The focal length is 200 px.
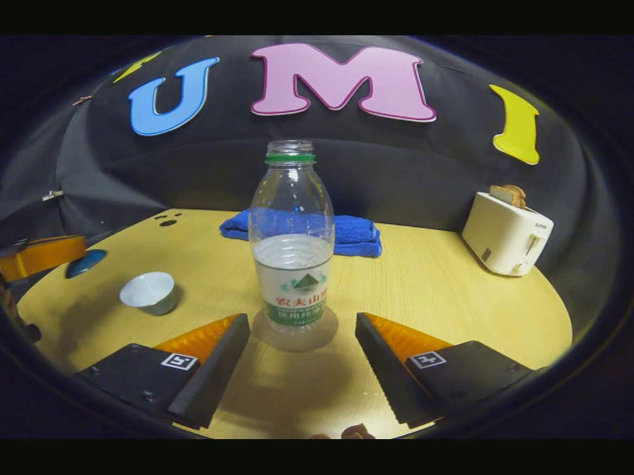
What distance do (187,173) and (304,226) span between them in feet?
1.728

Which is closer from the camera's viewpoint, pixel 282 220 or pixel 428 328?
pixel 282 220

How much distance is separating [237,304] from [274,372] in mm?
112

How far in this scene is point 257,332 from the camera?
180 mm

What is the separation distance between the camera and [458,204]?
42.5cm

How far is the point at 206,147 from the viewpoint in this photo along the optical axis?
1.301 feet

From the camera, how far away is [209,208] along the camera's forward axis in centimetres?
54.4

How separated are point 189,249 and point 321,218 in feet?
1.018

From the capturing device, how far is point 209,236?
38.2cm

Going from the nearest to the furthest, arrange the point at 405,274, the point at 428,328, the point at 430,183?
the point at 428,328 → the point at 405,274 → the point at 430,183

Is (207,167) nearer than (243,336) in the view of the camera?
No

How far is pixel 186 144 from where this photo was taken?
38.7 cm

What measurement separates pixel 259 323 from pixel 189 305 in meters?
0.101

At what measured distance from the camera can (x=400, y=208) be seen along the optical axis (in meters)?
0.473

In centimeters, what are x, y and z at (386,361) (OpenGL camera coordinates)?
(3.8, -7.1, -7.7)

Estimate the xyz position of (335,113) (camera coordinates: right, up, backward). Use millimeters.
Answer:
(45, 291, -327)

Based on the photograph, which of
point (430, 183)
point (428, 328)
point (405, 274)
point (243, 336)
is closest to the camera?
point (243, 336)

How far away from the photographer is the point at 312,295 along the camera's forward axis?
0.504 ft

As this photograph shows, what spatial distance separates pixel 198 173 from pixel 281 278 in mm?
501

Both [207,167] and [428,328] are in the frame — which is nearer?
[428,328]

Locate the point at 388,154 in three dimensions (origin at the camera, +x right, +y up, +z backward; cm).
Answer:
(15.9, 21.0, -37.7)

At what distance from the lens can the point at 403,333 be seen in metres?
0.103

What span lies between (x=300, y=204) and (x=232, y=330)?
104mm
